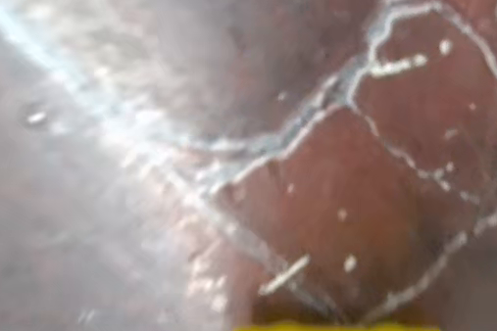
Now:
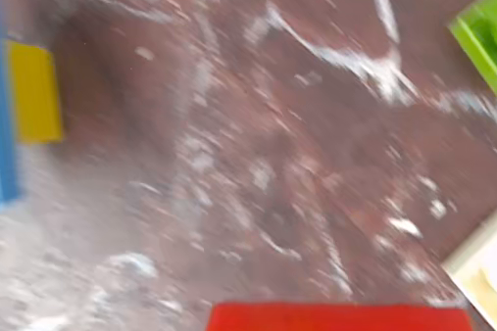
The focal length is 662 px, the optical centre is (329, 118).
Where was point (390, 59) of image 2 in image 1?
out of view
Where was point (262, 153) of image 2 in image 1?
out of view
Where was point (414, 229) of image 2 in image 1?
out of view
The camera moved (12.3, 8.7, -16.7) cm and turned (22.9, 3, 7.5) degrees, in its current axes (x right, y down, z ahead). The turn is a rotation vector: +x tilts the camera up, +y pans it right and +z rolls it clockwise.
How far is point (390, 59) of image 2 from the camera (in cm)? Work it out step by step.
In image 1: out of view, so can't triangulate
Depth by eye ≈ 25.8 cm
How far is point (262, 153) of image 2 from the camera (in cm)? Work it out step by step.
In image 1: out of view, so can't triangulate
Depth by eye ≈ 25.6 cm
